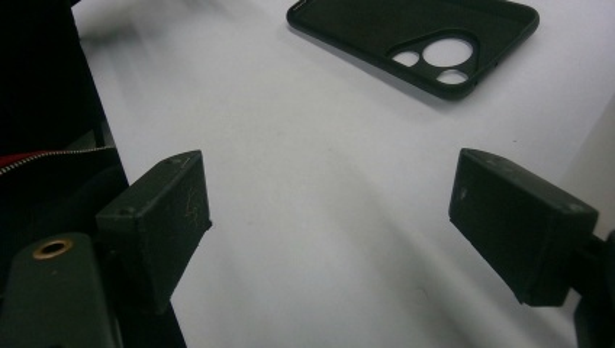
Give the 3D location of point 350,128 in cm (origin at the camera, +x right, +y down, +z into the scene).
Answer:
(2.6, -2.7, 18.7)

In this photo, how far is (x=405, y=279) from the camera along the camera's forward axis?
0.14 m

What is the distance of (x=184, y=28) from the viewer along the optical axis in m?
0.31

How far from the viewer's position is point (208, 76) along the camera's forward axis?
0.26 metres

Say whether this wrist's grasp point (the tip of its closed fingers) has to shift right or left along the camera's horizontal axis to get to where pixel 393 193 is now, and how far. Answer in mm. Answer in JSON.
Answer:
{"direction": "right", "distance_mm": 34}

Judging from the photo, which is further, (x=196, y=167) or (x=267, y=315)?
(x=267, y=315)

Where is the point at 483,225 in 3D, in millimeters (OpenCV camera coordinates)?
(49, 14, 87)

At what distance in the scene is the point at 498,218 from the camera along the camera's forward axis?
0.08 m

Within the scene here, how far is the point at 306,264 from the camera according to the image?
0.15 meters

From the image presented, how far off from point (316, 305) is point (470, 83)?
141mm

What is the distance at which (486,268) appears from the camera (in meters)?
0.13

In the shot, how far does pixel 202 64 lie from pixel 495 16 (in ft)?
0.72

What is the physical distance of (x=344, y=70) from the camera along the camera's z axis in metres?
0.21

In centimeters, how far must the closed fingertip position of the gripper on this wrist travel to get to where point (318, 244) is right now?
5.2

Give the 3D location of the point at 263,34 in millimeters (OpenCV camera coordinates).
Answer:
(-37, -118, 266)

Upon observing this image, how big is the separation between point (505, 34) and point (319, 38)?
122 millimetres

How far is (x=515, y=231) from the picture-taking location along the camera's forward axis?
0.247ft

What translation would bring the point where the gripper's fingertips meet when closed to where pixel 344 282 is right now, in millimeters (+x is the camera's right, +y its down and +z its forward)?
(8, 42, 30)

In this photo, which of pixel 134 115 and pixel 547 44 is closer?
pixel 547 44

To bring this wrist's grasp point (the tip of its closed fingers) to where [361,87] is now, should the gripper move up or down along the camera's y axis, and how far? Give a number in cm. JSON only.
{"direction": "up", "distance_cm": 6.1}

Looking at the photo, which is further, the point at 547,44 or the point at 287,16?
the point at 287,16

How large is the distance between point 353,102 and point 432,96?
0.05 m

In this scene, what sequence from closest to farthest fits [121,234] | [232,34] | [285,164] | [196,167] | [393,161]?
[121,234]
[196,167]
[393,161]
[285,164]
[232,34]

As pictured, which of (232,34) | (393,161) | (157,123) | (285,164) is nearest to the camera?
(393,161)

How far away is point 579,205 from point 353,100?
0.472 feet

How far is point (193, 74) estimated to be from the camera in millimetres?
266

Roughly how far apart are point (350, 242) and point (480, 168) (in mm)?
78
